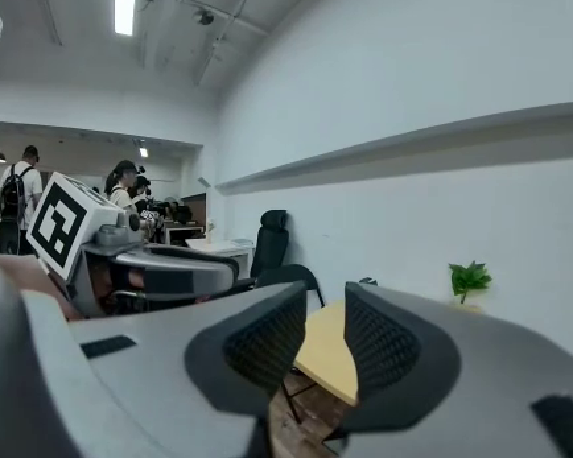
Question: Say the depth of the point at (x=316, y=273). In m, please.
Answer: 1.463 metres.

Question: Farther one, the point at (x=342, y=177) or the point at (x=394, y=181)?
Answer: The point at (x=342, y=177).

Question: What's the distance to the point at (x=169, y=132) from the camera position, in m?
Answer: 2.566 metres.

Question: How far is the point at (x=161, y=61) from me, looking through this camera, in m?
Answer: 2.141 metres.

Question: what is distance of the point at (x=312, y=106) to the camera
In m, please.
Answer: 1.101 metres.

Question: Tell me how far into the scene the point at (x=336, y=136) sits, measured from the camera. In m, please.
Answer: 0.964 metres.

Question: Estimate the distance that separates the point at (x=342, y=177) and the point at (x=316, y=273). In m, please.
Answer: 0.724 metres.

